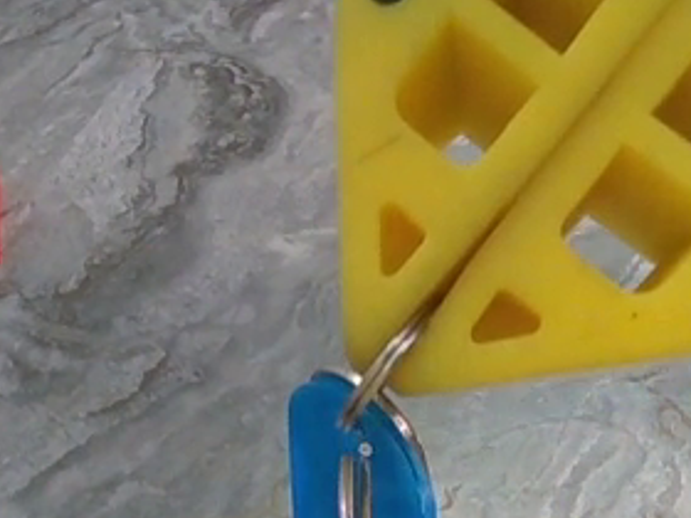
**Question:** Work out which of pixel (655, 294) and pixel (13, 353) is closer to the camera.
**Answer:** pixel (655, 294)

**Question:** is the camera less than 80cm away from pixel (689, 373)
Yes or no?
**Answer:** yes

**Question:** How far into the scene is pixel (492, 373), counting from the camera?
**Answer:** 8.9cm

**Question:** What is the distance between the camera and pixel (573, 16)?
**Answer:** 8.9cm

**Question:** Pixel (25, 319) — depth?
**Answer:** 39.4cm

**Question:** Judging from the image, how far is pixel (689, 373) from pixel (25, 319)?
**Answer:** 26.2cm

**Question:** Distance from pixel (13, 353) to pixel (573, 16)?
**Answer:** 33.3cm

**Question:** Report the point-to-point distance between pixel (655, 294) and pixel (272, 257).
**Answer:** 34.1cm

